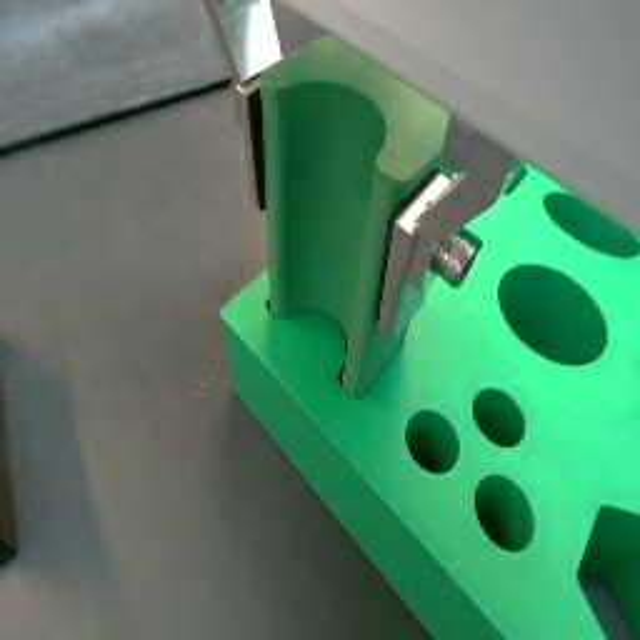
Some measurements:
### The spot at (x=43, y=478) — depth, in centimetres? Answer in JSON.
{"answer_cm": 19.5}

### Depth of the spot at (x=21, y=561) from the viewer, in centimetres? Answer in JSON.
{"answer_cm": 17.5}

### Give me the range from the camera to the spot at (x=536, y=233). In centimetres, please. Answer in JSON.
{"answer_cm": 22.7}

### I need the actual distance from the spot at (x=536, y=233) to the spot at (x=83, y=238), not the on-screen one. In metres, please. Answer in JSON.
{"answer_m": 0.306}

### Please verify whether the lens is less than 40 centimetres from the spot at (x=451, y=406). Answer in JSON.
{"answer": true}

